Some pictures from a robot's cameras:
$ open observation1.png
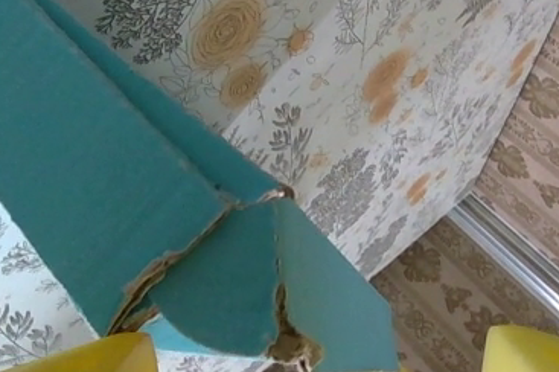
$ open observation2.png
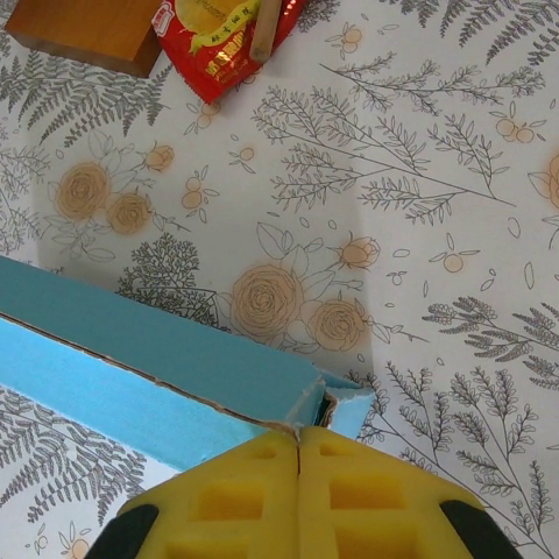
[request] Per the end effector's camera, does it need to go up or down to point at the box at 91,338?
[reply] up
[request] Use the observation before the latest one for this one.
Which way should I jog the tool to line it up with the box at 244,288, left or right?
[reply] left
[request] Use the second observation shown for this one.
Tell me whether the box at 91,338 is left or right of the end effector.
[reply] left
